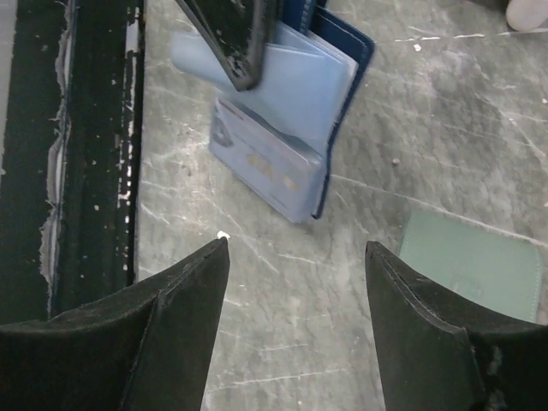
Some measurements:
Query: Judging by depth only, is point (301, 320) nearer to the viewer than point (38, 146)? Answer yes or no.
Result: Yes
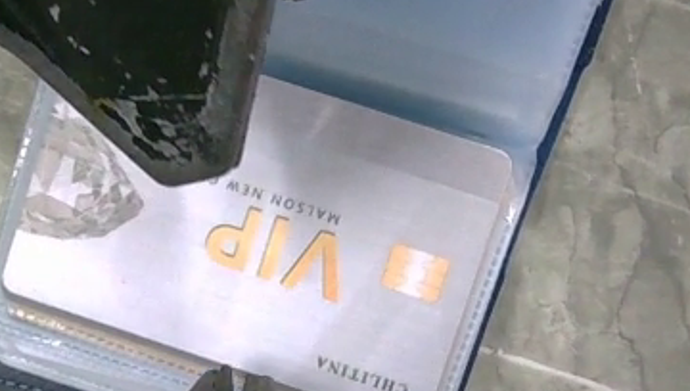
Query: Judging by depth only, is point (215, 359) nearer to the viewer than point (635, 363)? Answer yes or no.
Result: Yes
